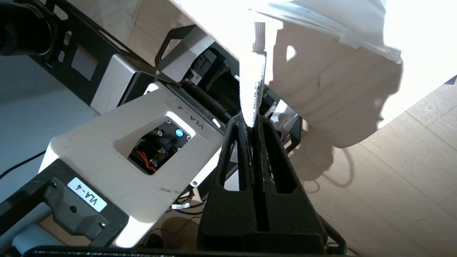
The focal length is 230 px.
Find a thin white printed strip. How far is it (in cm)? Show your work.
Location: (76, 186)
Edge pixels: (71, 180), (102, 208)
Span in the image = √((102 - 71)² + (208 - 180)²) = 42 px
Physical span ≈ 4.1 cm
Depth = focal length × physical span / span in the image = 230 × 4.1 / 42 = 22.5 cm
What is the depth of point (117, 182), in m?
0.244
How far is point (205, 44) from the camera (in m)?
0.771
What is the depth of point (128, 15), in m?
1.096
